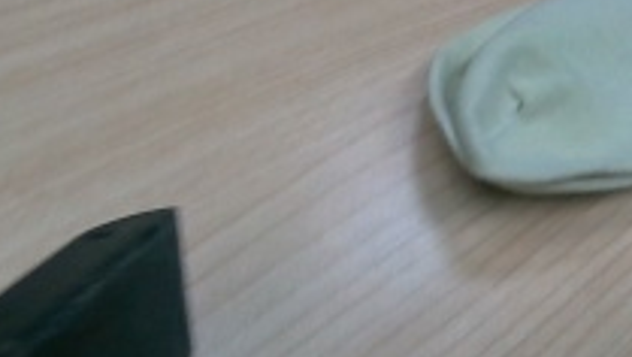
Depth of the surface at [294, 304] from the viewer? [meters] Estimated at 0.153 m.
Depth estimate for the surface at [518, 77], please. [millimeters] About 180 mm.
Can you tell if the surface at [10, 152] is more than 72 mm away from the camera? Yes.
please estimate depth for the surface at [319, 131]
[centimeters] 18.3 cm or so.
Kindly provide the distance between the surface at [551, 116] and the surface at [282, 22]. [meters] Around 0.086 m, point to point.
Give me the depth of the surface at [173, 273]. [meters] 0.088 m or so.
